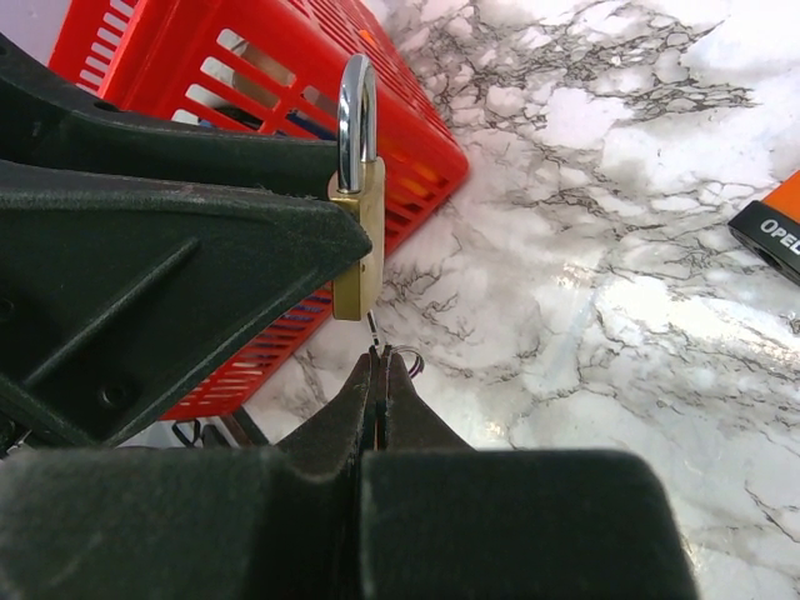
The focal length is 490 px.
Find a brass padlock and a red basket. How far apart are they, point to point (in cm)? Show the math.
Brass padlock: pixel (356, 186), depth ~ 10.7 cm
Red basket: pixel (159, 59), depth ~ 20.4 cm
Gap in the image plane ~ 12.0 cm
Depth gap = 20.4 - 10.7 = 9.7 cm
Straight-line distance = sqrt(gap in the image plane**2 + depth gap**2) = sqrt(12.0**2 + 9.7**2) = 15.4 cm
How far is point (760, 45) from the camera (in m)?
0.257
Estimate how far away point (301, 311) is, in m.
0.430
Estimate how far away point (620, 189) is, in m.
0.294
